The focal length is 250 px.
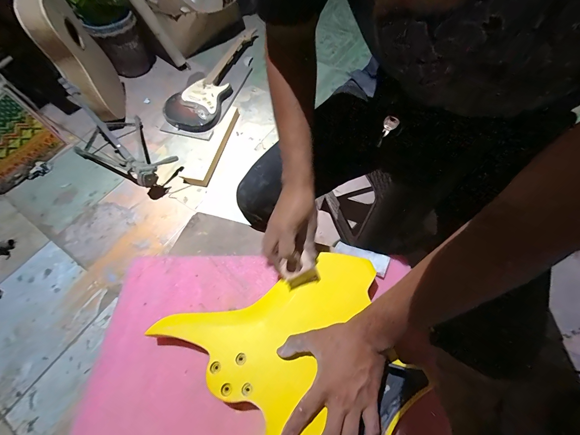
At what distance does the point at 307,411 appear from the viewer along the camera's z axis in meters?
0.313

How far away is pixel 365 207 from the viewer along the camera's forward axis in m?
0.975

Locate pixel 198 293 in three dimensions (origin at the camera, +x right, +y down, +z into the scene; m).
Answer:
(-0.168, 0.140, 0.459)

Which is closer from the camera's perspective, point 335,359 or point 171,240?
point 335,359

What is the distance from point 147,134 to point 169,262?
98.8cm

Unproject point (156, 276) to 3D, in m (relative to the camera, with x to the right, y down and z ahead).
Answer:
(-0.254, 0.111, 0.473)

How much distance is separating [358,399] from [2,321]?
1.152 m

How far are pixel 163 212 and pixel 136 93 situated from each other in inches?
33.87

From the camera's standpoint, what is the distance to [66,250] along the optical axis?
0.923 meters

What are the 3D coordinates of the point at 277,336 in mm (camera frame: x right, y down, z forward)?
(-19, 182, 380)

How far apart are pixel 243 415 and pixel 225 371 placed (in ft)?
0.232

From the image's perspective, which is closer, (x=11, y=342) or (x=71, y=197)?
(x=11, y=342)

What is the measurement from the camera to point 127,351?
0.404m

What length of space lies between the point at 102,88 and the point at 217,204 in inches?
38.20

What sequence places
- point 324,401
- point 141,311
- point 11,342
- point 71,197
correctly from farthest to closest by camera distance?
point 71,197
point 11,342
point 141,311
point 324,401

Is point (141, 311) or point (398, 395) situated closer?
point (398, 395)

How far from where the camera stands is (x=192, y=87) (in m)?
1.291

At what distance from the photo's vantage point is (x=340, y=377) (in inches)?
12.57

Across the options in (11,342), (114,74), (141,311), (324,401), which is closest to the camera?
(324,401)

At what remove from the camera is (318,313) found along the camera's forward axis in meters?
0.396

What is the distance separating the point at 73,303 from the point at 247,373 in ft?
2.779

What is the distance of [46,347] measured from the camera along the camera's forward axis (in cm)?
78.2

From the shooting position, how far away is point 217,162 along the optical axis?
1.128 m
